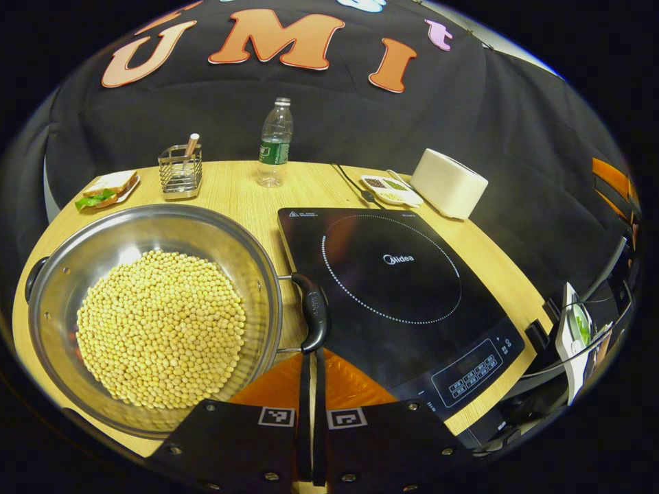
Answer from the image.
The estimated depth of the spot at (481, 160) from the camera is 868 millimetres.
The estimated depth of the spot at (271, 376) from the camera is 97 millimetres.
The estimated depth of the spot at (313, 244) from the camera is 251 millimetres.
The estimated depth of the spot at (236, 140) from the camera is 583 millimetres.
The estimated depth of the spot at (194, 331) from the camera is 169 millimetres.
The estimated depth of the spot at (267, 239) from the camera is 327 millimetres.
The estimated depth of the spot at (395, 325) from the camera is 187 millimetres.
